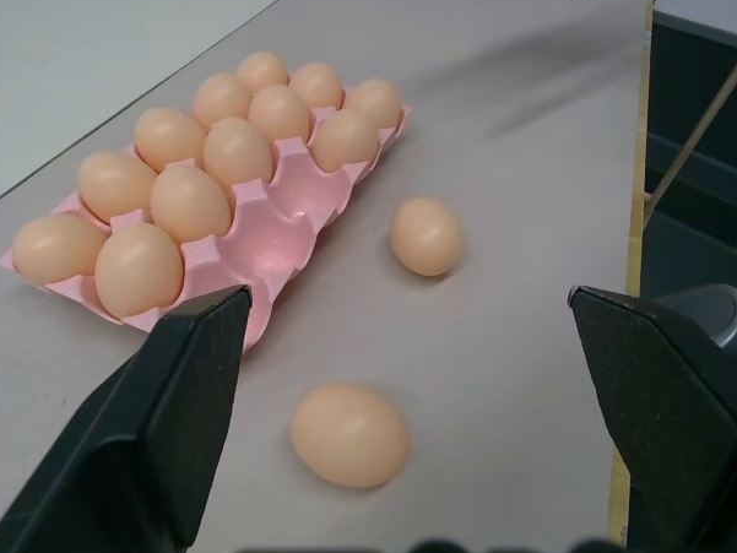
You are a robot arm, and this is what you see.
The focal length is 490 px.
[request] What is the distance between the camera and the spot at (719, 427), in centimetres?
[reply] 6.2 centimeters or so.
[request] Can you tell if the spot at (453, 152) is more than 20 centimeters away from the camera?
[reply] yes
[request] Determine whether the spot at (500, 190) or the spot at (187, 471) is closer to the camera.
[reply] It looks like the spot at (187, 471) is nearer.
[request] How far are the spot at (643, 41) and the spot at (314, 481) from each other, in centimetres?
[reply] Straight line: 52.6 centimeters.
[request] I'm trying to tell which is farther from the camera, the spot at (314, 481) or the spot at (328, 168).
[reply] The spot at (328, 168) is farther.
